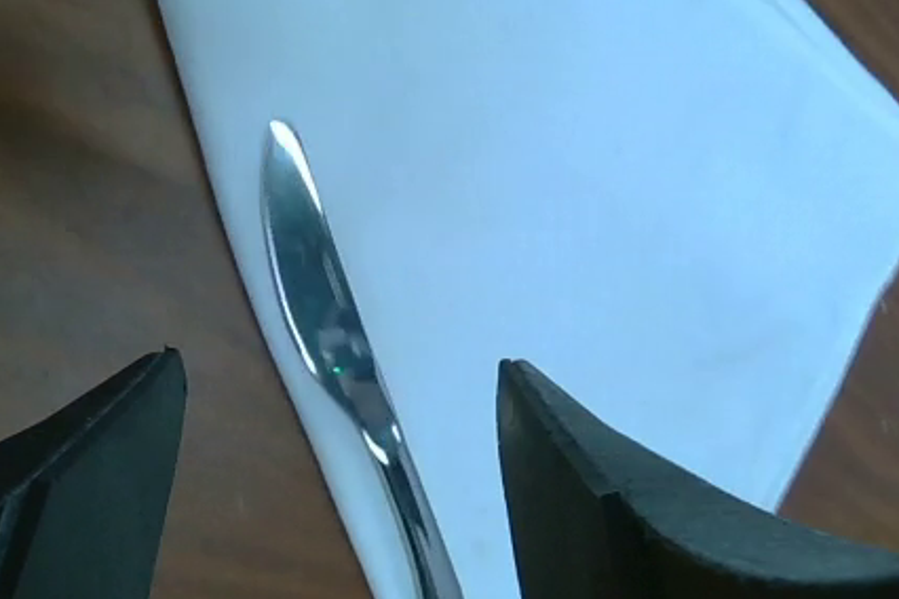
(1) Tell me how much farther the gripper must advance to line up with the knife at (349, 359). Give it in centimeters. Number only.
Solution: 6.4
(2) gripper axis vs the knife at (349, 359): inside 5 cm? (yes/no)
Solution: No.
